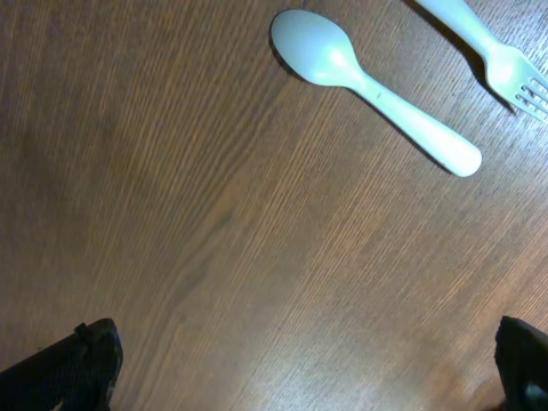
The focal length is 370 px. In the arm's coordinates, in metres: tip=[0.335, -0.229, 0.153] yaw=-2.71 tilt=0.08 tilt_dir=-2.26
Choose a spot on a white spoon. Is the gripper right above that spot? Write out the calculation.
White spoon: pixel (311, 41)
Where the gripper would land: (282, 163)
Offset right in the image ≈ 0.016 m
Offset up in the image ≈ 0.074 m
Image right, in the arm's axes = (cos(yaw), sin(yaw)) = (cos(-2.71), sin(-2.71)) = (-0.908, -0.418)
Image up, in the arm's axes = (-sin(yaw), cos(yaw)) = (0.418, -0.908)
Move = offset right × image right + offset up × image up = 0.016 × (-0.908, -0.418) + 0.074 × (0.418, -0.908) = (0.016, -0.074) m
Target = tip + move = (0.335, -0.229) + (0.016, -0.074) = (0.351, -0.303) m
Length of the move = √(0.016² + (-0.074)²) = 0.076 m
Lined up (within 0.02 m)? 0.076 ≥ 0.02, so no
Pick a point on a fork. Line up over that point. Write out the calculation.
Fork: pixel (520, 83)
Where the gripper would land: (282, 163)
Offset right in the image ≈ 0.147 m
Offset up in the image ≈ 0.051 m
Image right, in the arm's axes = (cos(yaw), sin(yaw)) = (cos(-2.71), sin(-2.71)) = (-0.908, -0.418)
Image up, in the arm's axes = (-sin(yaw), cos(yaw)) = (0.418, -0.908)
Move = offset right × image right + offset up × image up = 0.147 × (-0.908, -0.418) + 0.051 × (0.418, -0.908) = (-0.112, -0.108) m
Target = tip + move = (0.335, -0.229) + (-0.112, -0.108) = (0.223, -0.337) m
Length of the move = √((-0.112)² + (-0.108)²) = 0.156 m
Lined up before the move (within 0.02 m)? 0.156 ≥ 0.02, so no
